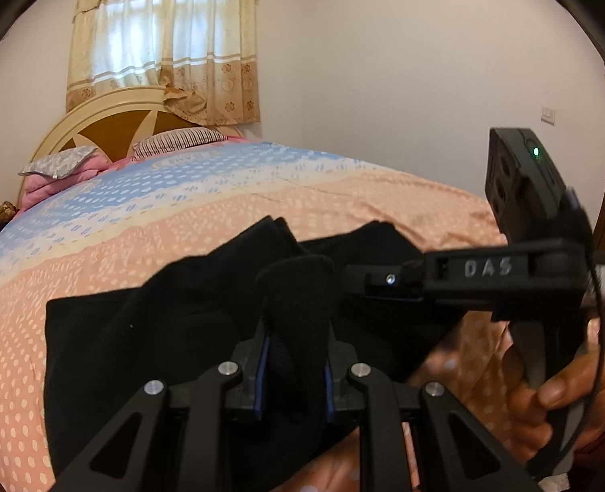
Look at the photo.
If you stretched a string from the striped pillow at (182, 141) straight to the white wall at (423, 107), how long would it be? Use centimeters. Looks like 146.1 centimeters.
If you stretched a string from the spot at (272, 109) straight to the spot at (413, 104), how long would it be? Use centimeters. Looks like 116.1 centimeters.
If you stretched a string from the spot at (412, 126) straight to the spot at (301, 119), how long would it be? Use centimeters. Looks like 107.9 centimeters.
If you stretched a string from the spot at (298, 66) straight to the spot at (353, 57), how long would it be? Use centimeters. Looks like 63.0 centimeters.
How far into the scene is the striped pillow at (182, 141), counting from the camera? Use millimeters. That's 1297 millimeters.
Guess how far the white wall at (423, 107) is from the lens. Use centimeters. I'd estimate 116.1 centimeters.
